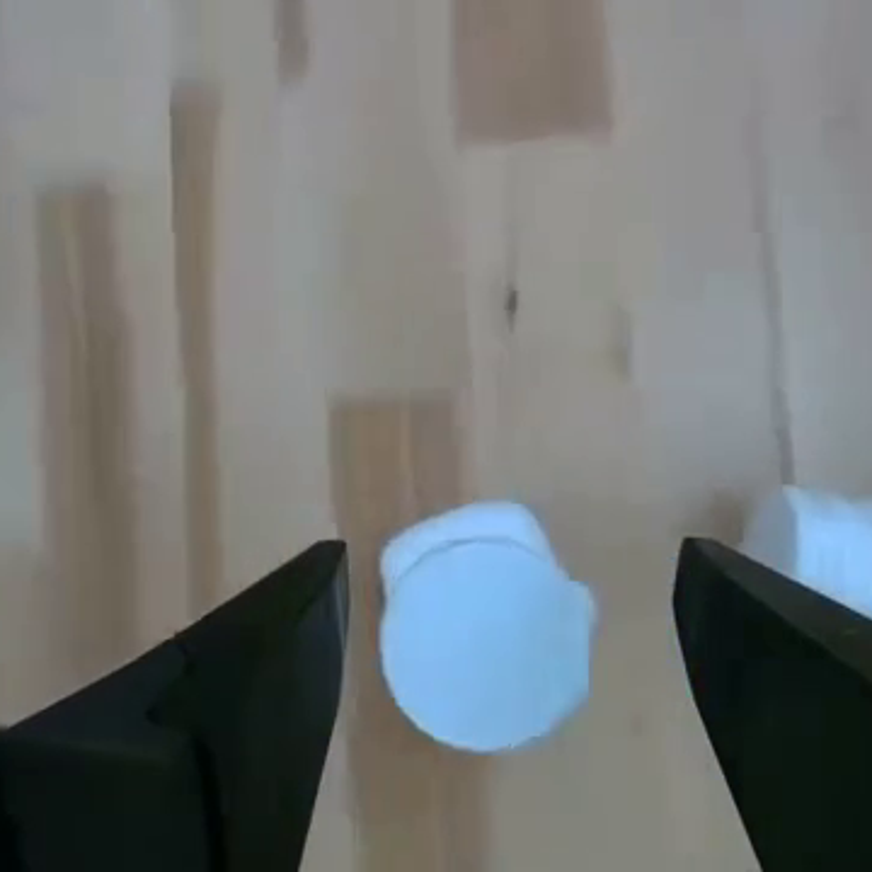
Check whether the upright white bottle sits less than 2 centimeters away from the jaw tips. (Y/N)
=> N.
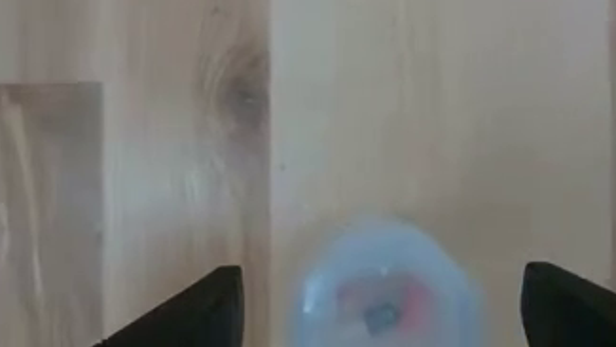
Check whether the bottle located at 385,319 sits less than 10 centimeters away from the jaw tips. (Y/N)
=> Y.
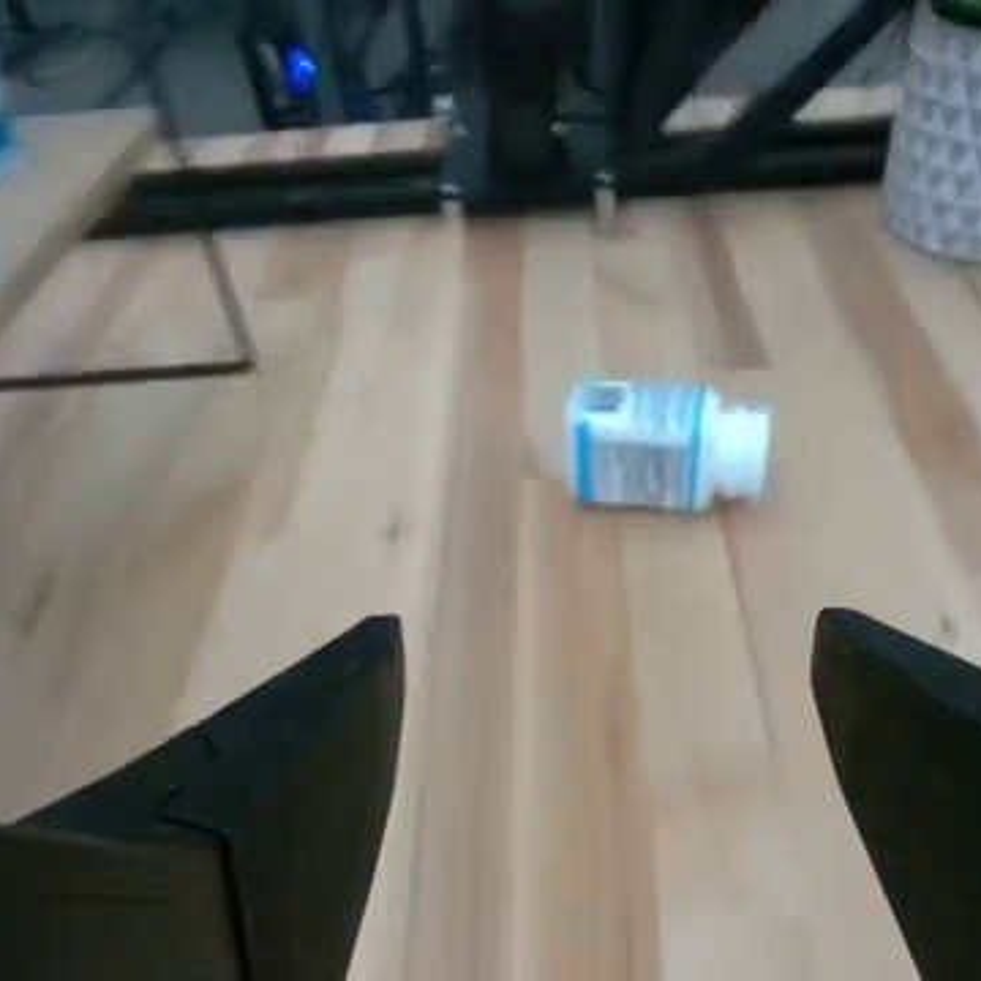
Check whether the blue label sits less than 56 centimeters away from the jaw tips. (Y/N)
=> Y.
